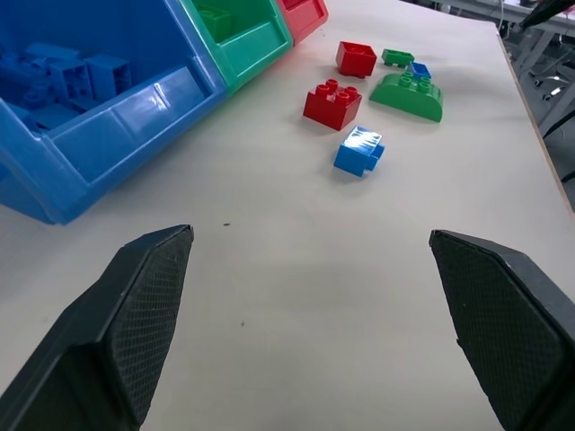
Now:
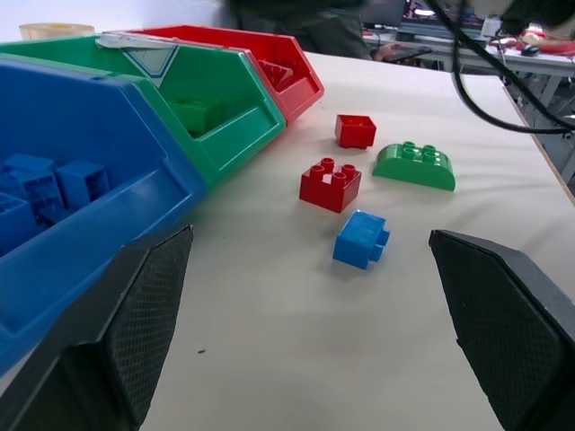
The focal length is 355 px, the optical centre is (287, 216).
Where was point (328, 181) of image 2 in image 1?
[332, 100]
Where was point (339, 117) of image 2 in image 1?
[342, 43]
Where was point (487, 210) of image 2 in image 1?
[468, 141]
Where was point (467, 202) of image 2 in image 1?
[452, 133]
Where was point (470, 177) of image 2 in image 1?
[456, 111]
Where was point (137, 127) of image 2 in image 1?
[168, 24]
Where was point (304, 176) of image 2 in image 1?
[309, 93]
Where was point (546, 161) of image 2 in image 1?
[525, 105]
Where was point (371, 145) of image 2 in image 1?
[370, 74]
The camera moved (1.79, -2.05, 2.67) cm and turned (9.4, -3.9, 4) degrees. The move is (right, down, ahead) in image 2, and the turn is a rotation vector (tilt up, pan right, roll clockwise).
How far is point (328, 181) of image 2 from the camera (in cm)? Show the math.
Same point in image 1: (332, 100)
Lens distortion: small
With the camera's turn undone = (332, 100) rotated by (-9.4, 3.9, -4) degrees = (349, 157)
Parallax in y = 157 - 181 = -24 px
Pixels from centre = 157 - 216 = -59 px
Depth = (focal length * move down - pixels from centre * move ahead) / parallax = (355 * (-2.05) - (-59) * 2.67) / (-24) = (-727.75 - (-157.53)) / (-24) = -570.22 / (-24) = 23.8 cm
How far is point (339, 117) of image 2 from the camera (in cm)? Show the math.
Same point in image 1: (342, 43)
Lens distortion: small
With the camera's turn undone = (342, 43) rotated by (-9.4, 3.9, -4) degrees = (353, 105)
Parallax in x = 353 - 339 = 14 px
Pixels from centre = 353 - 287 = 66 px
Depth = (focal length * move right - pixels from centre * move ahead) / parallax = (355 * 1.79 - 66 * 2.67) / 14 = (635.45 - 176.22) / 14 = 459.23 / 14 = 32.8 cm
